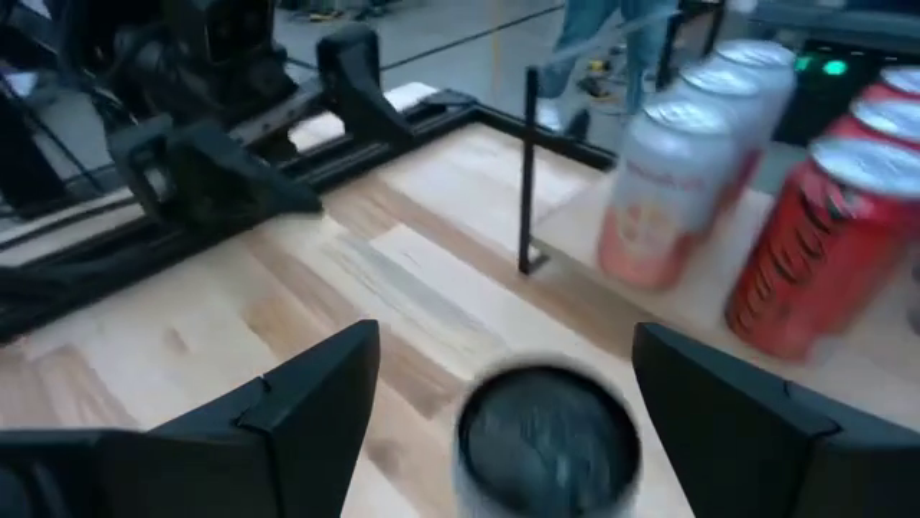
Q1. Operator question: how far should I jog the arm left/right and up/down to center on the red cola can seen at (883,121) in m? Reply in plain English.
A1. Slide 0.220 metres to the right and 0.038 metres up.

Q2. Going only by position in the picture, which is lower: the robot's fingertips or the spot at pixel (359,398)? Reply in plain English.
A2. In the picture, the spot at pixel (359,398) appears lower than the robot's fingertips.

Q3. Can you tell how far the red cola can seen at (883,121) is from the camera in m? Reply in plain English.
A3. The depth is 0.255 metres.

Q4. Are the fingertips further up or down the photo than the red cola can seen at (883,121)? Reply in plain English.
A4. In the photo, the fingertips appear further down.

